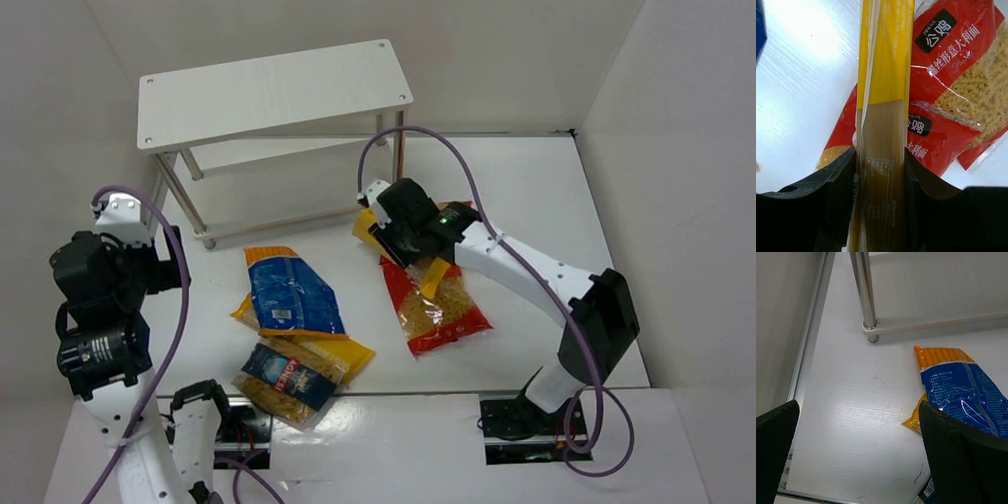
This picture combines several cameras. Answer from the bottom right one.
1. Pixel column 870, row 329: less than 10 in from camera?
no
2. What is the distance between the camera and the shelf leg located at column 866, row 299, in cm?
around 34.4 cm
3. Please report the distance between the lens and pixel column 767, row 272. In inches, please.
around 15.7 in
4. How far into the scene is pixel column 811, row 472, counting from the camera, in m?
around 0.411 m
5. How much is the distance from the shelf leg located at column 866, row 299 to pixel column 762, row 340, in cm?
around 23.4 cm
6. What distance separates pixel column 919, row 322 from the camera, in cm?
around 42.4 cm
